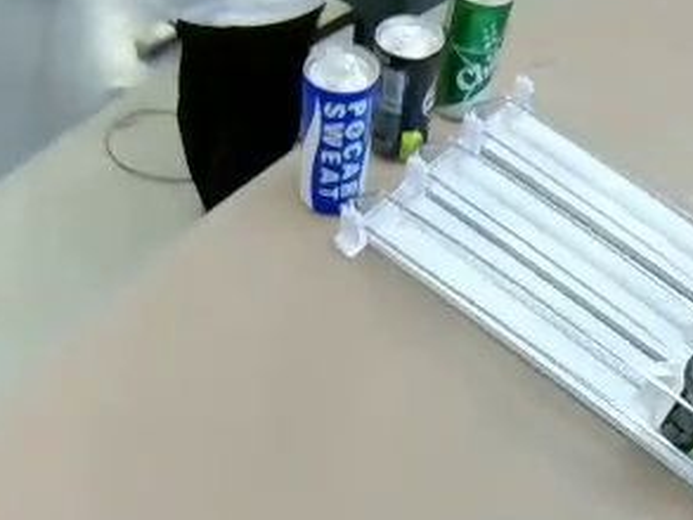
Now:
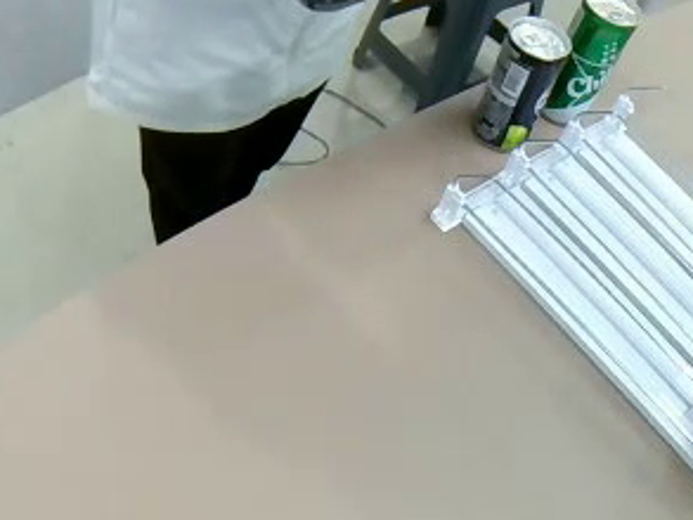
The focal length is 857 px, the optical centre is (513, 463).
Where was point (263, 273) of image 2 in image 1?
[170, 338]
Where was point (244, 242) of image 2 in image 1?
[148, 310]
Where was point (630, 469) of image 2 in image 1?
[582, 468]
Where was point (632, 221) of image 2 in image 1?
[550, 205]
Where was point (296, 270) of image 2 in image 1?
[203, 329]
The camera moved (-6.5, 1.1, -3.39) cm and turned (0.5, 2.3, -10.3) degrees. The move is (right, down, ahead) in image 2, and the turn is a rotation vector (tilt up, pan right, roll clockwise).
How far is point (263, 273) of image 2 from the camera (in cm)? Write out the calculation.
In image 1: (170, 338)
Lens distortion: too large to triangulate
Depth by eye ≈ 59.6 cm
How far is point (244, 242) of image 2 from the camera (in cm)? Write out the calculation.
In image 1: (148, 310)
Lens distortion: too large to triangulate
Depth by eye ≈ 60.0 cm
